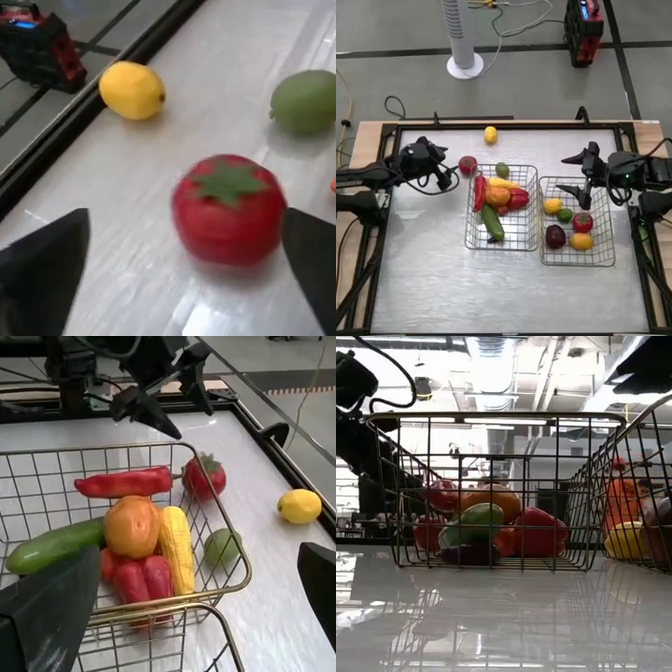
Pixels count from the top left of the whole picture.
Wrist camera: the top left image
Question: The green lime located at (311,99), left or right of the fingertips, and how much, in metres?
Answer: Approximately 0.106 m to the right.

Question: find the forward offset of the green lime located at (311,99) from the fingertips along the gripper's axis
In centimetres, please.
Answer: Looks like 13.6 cm.

